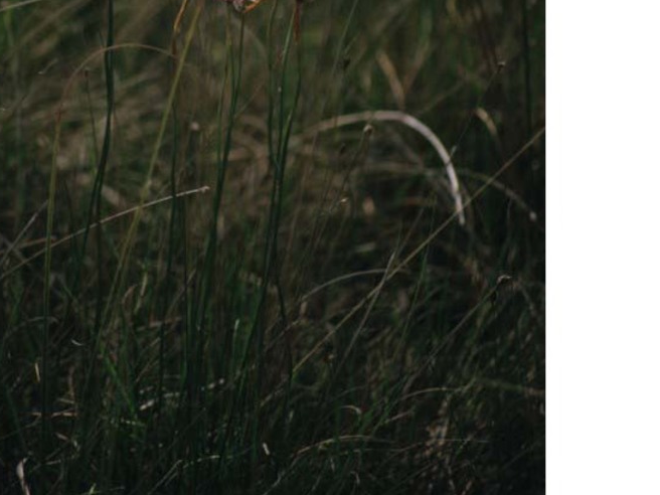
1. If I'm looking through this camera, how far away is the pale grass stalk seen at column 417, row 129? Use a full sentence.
The camera depth at the pale grass stalk seen at column 417, row 129 is 1.46 m.
